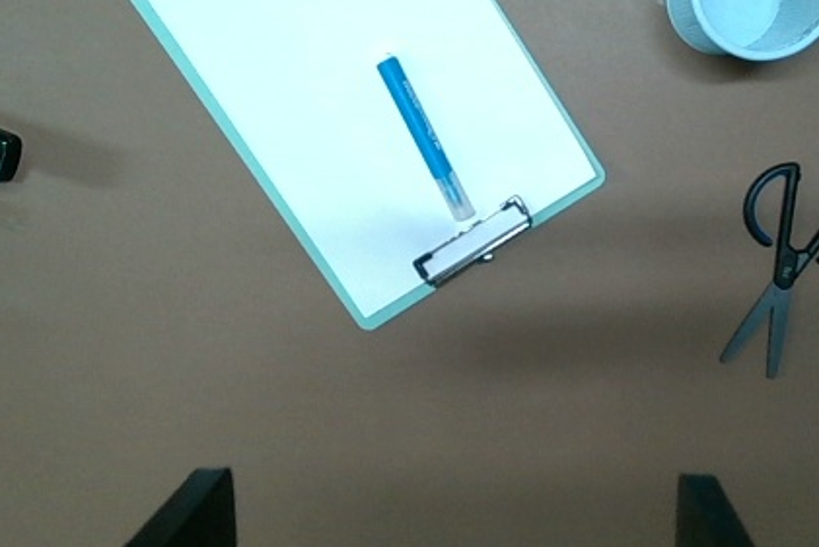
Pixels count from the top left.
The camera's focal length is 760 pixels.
Operator: Give me the in-plane correction for aiming the gripper at the blue marker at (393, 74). Give it in cm.
Robot: Left 6.9 cm; up 11.8 cm
Operator: The blue marker: how far in front of the fingers, along the direction the hand points? Give it in cm.
Robot: 38.7 cm
